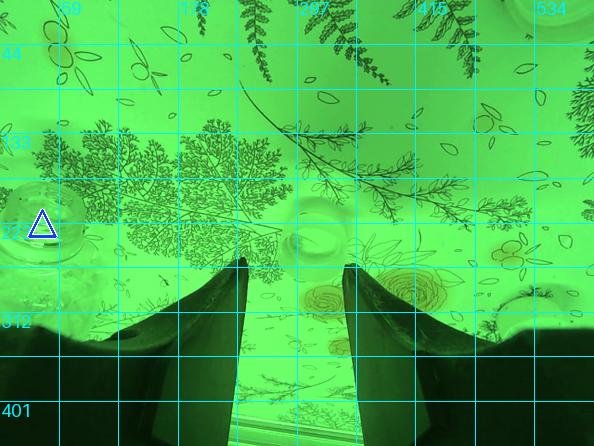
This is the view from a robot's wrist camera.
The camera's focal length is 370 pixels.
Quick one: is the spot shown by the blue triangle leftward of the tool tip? Yes.
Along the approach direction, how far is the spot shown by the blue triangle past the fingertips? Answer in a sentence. To be level with the spot shown by the blue triangle, the gripper must still advance 0.9 centimeters.
